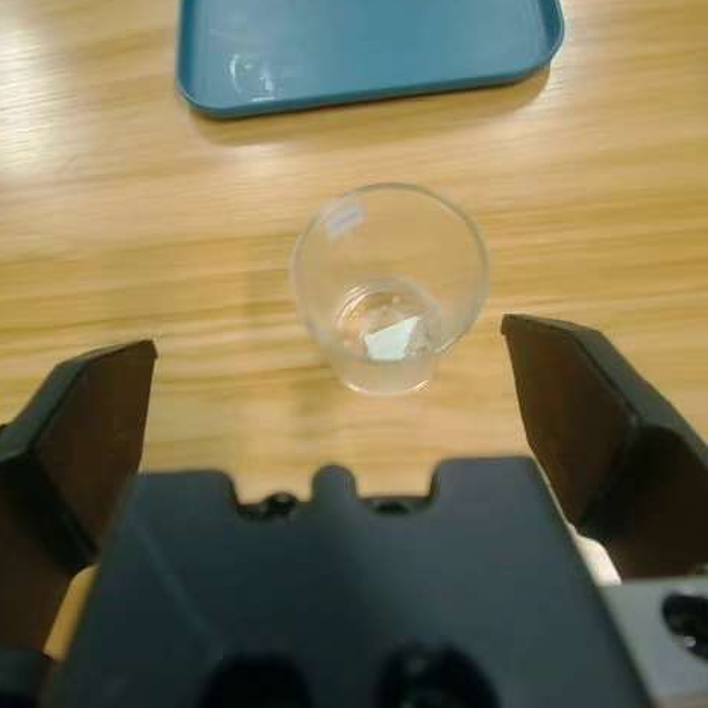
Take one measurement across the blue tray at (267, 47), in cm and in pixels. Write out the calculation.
Actual size ≈ 23.7 cm
Edges: (179, 48), (557, 48)
Size in pixels = 557 - 179 = 378 px
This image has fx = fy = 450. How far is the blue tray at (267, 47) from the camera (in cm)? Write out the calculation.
Distance from the camera = focal length * actual size / size in pixels = 450 * 23.7 / 378 = 28.2 cm
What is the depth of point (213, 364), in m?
0.251
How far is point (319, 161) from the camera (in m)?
0.272
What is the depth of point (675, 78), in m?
0.256
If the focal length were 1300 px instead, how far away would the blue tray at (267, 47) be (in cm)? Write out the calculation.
Distance from the camera = focal length * actual size / size in pixels = 1300 * 23.7 / 378 = 81.5 cm
